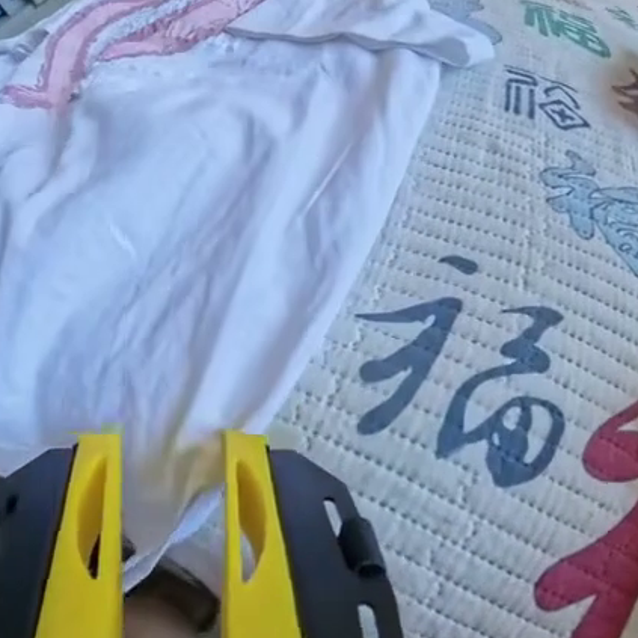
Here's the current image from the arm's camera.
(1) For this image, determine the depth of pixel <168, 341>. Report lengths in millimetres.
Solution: 168mm
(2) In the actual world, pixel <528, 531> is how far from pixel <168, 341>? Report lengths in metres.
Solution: 0.157m
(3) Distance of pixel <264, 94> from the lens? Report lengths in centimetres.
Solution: 25.6cm
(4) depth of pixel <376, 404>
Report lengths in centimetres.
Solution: 15.6cm
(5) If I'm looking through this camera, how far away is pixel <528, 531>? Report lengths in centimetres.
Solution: 13.5cm
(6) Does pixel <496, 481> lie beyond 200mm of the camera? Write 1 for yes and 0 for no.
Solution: 0
